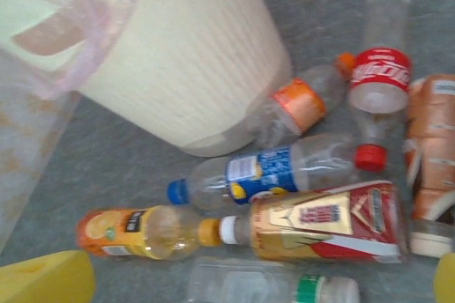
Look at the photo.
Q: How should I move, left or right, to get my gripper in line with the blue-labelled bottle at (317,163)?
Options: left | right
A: right
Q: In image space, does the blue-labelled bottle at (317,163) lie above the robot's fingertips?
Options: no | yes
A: yes
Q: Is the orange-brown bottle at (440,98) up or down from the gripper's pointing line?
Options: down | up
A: down
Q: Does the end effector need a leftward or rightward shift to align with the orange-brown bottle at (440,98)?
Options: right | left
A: right
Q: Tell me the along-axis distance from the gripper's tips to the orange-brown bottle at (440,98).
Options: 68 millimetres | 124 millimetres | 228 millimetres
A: 228 millimetres
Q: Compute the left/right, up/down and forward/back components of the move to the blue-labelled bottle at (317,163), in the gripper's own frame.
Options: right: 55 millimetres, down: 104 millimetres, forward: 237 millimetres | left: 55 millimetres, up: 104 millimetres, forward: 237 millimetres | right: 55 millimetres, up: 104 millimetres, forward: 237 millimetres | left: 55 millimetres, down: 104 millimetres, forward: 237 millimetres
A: right: 55 millimetres, down: 104 millimetres, forward: 237 millimetres
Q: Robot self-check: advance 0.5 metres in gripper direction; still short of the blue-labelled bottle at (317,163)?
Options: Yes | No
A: No
